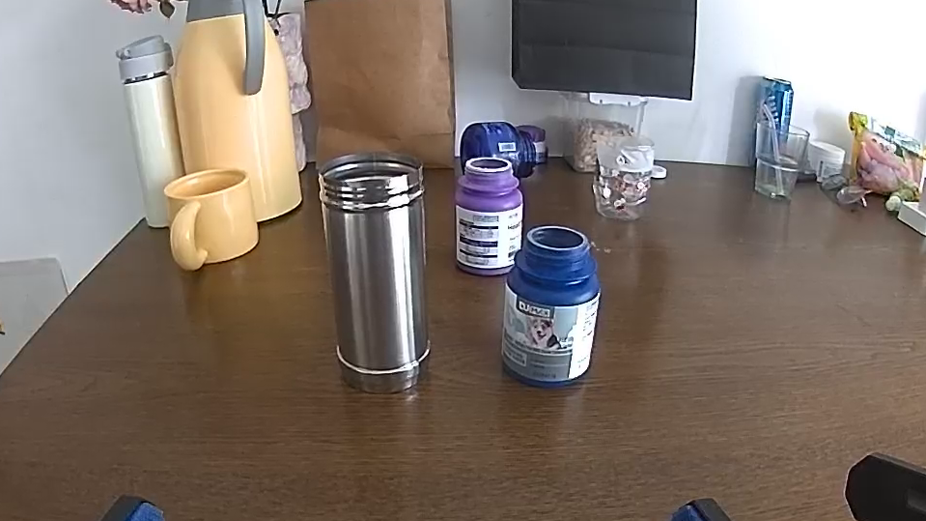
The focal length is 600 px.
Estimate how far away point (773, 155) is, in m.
0.745
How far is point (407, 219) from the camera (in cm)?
35.1
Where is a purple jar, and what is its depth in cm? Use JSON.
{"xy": [489, 217], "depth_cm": 51.4}
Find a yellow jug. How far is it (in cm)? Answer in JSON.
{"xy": [231, 101], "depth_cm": 59.0}
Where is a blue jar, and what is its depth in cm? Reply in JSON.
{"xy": [549, 309], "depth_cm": 36.6}
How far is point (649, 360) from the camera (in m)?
0.423
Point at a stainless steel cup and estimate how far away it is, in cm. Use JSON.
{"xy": [376, 271], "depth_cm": 36.0}
